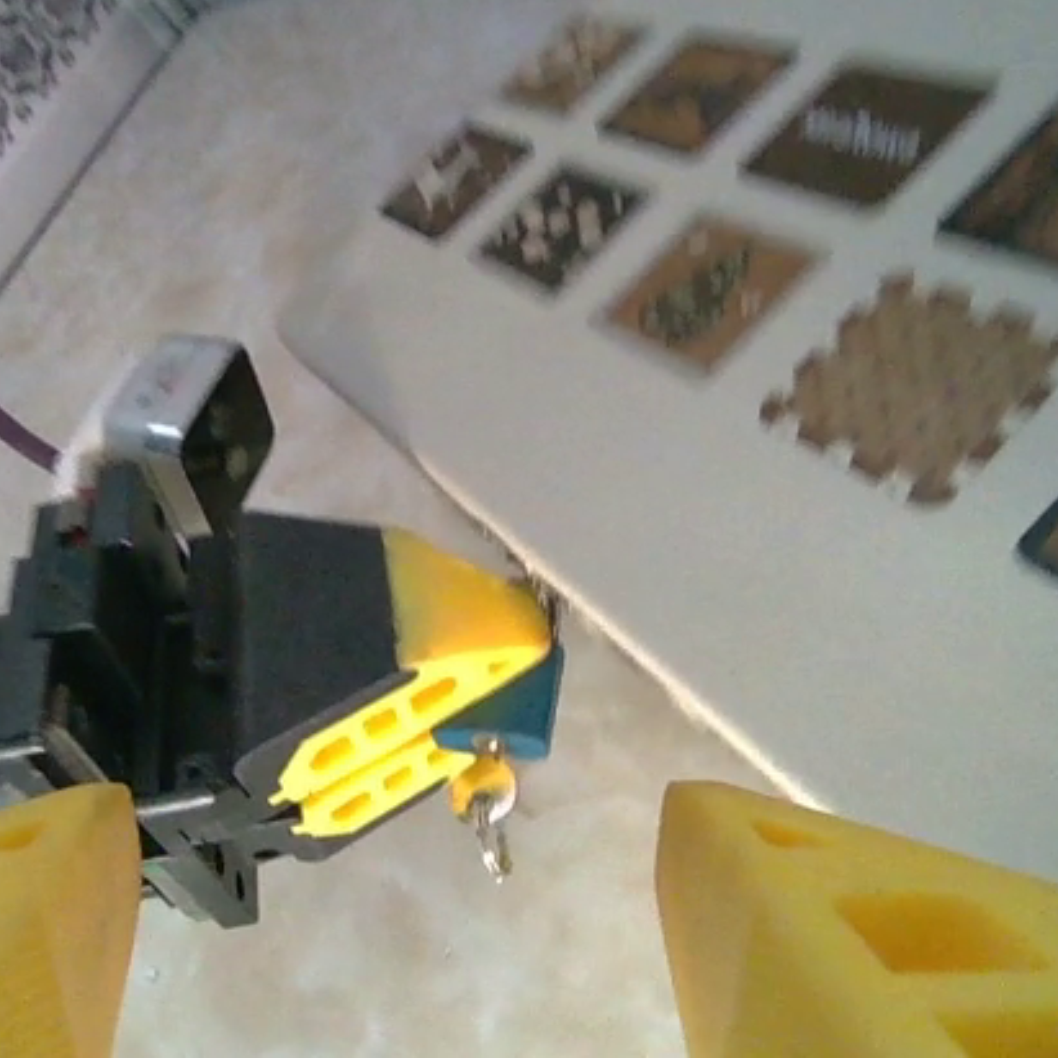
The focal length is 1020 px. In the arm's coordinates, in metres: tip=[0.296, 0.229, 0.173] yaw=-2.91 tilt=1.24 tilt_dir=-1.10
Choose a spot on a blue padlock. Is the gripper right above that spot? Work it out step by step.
Blue padlock: pixel (521, 711)
Going straight down, the gripper lands at: (713, 1000)
Gap right in the picture ≈ -0.035 m
Gap up in the picture ≈ 0.062 m
Picture right, in the arm's axes = (cos(yaw), sin(yaw)) = (cos(-2.91), sin(-2.91)) = (-0.973, -0.230)
Picture up, in the arm's axes = (-sin(yaw), cos(yaw)) = (0.230, -0.973)
Move = gap right · picture right + gap up · picture up = -0.035 · (-0.973, -0.230) + 0.062 · (0.230, -0.973) = (0.048, -0.052) m
Goal = tip + move = (0.296, 0.229) + (0.048, -0.052) = (0.344, 0.177) m
Length of the move = √(0.048² + (-0.052)²) = 0.071 m
Lined up (within 0.02 m)? 0.071 ≥ 0.02, so no
